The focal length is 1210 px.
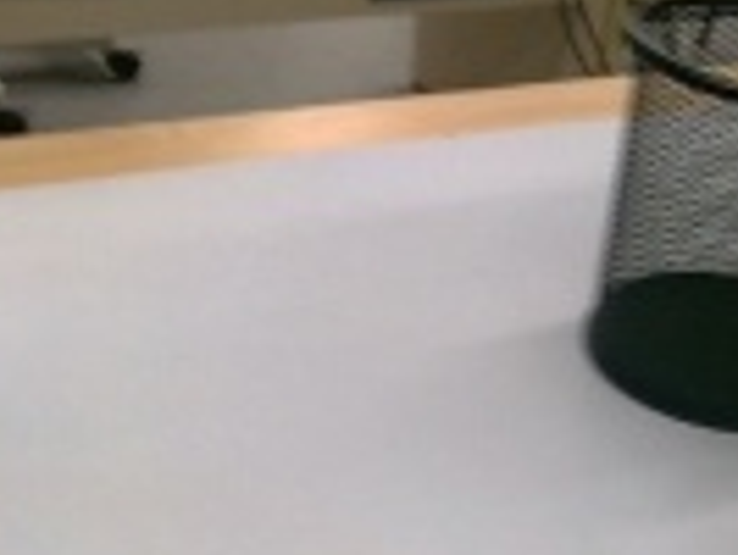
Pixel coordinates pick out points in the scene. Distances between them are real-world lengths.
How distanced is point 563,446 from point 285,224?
0.489 ft

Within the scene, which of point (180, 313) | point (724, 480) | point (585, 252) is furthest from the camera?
point (585, 252)

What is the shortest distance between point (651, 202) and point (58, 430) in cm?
16.8

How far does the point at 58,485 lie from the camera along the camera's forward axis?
0.969ft

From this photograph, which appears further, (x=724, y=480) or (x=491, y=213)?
(x=491, y=213)

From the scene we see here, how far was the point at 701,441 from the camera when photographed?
32.5 centimetres

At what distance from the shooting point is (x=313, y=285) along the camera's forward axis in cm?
38.8

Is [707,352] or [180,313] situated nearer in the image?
[707,352]

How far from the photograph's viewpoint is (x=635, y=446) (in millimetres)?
320

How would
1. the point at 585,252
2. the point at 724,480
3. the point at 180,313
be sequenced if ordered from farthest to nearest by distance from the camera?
the point at 585,252 > the point at 180,313 > the point at 724,480

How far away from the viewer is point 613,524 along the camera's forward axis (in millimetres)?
292

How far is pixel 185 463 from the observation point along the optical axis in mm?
305

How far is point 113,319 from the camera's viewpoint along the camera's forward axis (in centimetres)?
36.6

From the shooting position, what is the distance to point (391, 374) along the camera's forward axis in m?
0.345

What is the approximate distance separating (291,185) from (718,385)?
189 millimetres

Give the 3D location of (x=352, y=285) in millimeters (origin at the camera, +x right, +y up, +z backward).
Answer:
(-5, -3, -390)

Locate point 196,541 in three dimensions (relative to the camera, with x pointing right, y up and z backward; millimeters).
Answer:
(-40, -62, -280)

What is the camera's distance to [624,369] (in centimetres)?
34.3

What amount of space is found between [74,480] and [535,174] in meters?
0.245

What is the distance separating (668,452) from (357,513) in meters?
0.088

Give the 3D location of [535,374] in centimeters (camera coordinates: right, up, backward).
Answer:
(4.9, -2.9, -34.9)

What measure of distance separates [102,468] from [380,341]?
0.316ft
